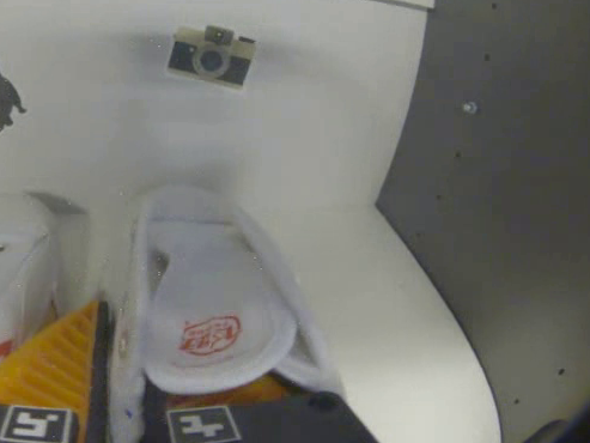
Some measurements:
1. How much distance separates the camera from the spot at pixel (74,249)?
20.4 cm
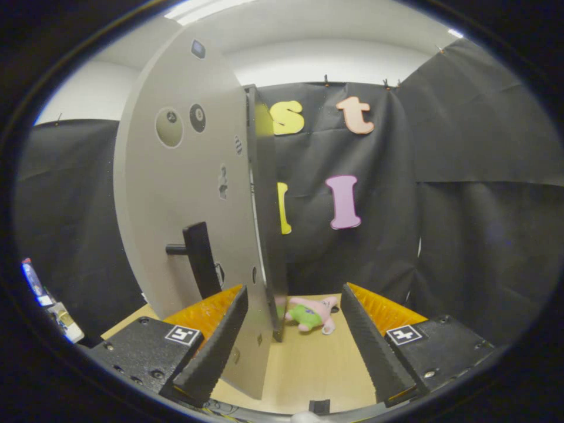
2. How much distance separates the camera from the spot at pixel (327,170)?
91.1 cm
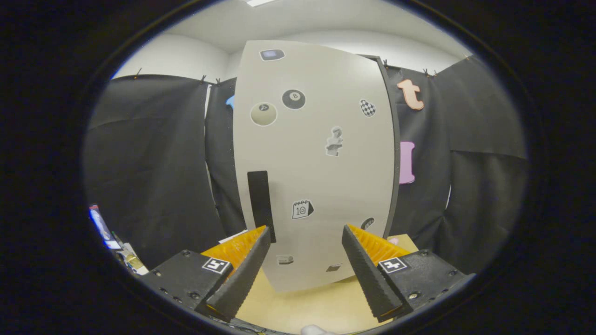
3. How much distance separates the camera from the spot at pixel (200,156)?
91.9 cm
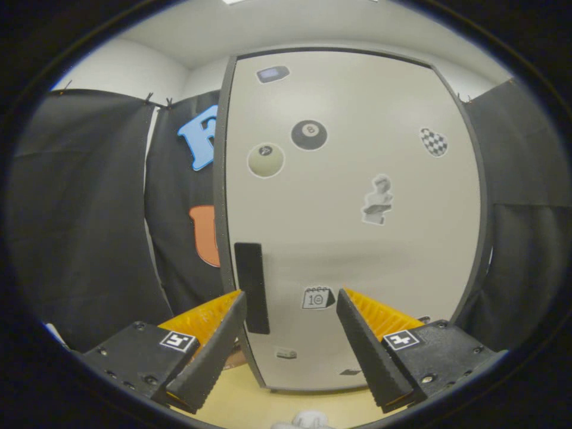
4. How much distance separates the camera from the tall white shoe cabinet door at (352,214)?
21.6 cm
